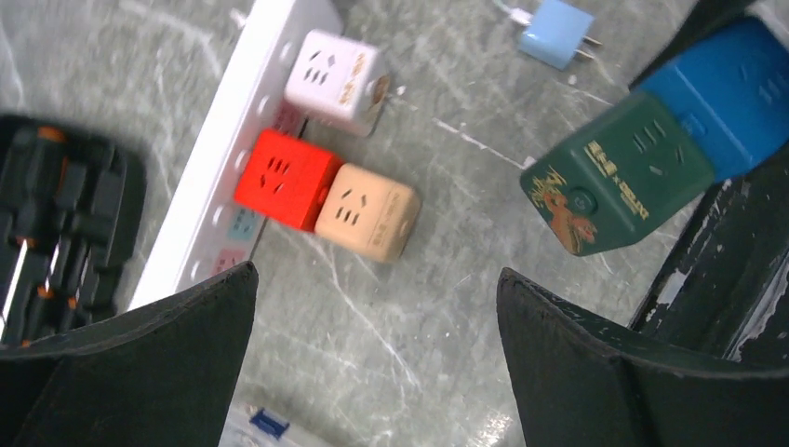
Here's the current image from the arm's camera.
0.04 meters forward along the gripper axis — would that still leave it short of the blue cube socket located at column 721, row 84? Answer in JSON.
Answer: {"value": true}
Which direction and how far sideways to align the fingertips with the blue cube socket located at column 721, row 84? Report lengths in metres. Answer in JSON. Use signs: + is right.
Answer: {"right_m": 0.149}
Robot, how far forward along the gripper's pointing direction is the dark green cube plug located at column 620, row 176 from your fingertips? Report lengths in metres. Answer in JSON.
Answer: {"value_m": 0.048}
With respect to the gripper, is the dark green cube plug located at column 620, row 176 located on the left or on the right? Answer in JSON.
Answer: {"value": "right"}
